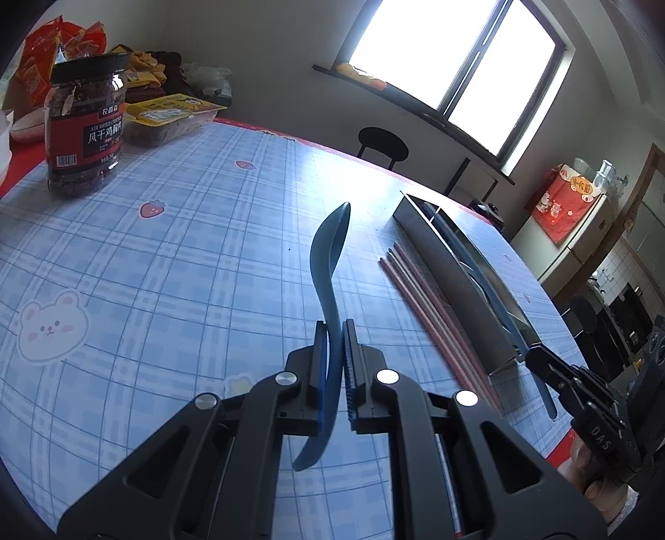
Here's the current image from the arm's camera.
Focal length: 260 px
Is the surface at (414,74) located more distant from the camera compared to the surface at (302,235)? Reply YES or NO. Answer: YES
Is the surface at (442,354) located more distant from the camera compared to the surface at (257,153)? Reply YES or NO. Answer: NO
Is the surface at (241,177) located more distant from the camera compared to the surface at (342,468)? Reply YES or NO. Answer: YES
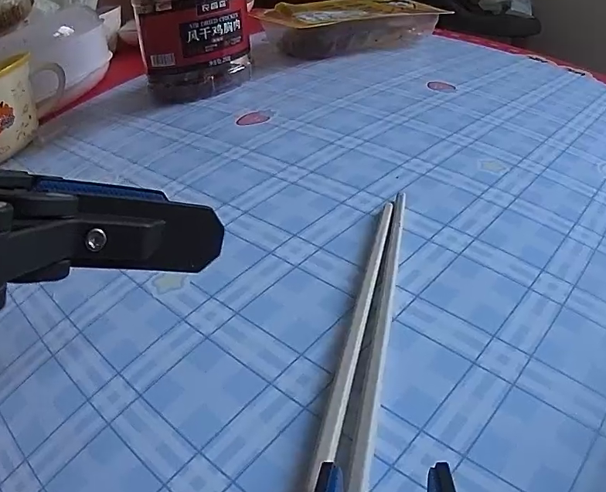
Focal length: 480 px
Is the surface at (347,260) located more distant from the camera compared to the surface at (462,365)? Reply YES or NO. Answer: YES
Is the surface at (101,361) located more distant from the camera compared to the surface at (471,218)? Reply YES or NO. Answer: NO
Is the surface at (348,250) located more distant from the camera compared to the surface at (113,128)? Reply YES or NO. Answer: NO
